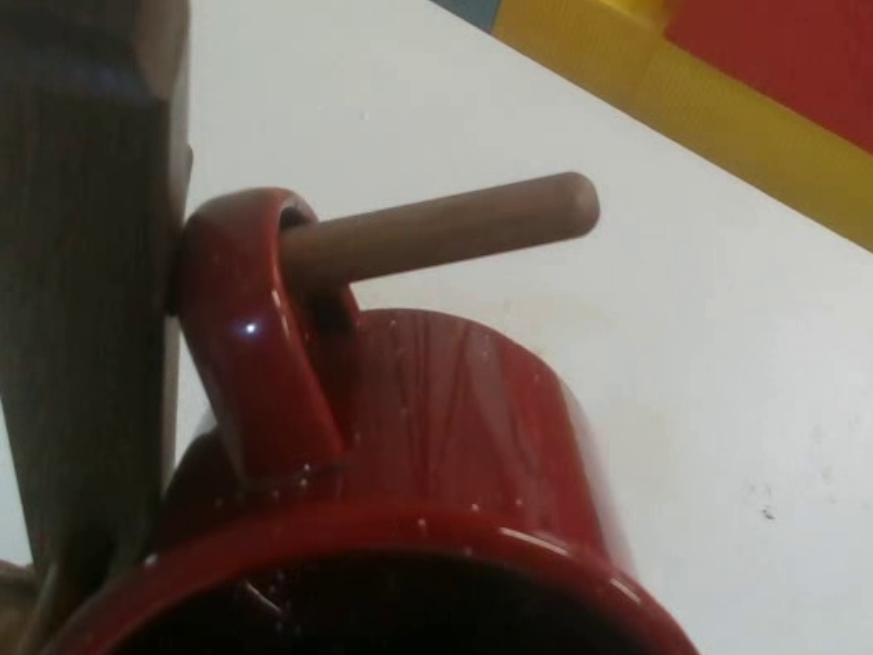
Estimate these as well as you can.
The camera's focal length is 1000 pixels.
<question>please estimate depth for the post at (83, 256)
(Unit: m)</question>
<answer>0.123 m.</answer>
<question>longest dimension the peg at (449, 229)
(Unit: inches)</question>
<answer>I'd say 1.7 in.</answer>
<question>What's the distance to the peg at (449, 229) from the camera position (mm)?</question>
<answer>Roughly 135 mm.</answer>
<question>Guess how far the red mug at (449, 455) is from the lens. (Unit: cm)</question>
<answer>13.9 cm or so.</answer>
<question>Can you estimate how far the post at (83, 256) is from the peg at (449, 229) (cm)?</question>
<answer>It comes to 4.5 cm.</answer>
